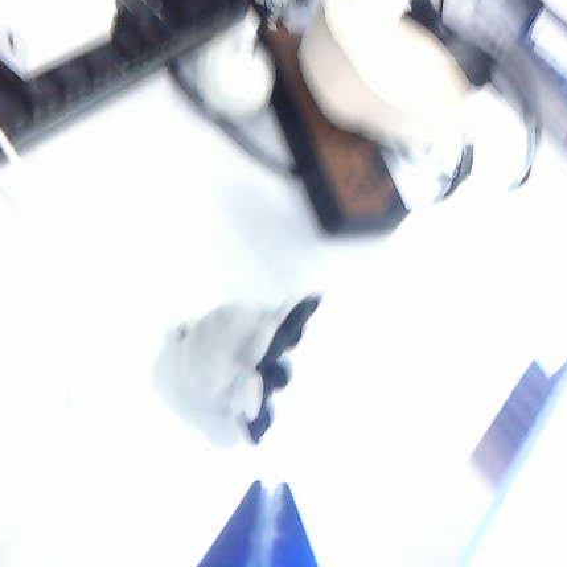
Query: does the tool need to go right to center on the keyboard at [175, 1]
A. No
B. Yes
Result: A.
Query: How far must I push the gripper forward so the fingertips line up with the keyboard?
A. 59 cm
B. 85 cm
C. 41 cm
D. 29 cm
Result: C.
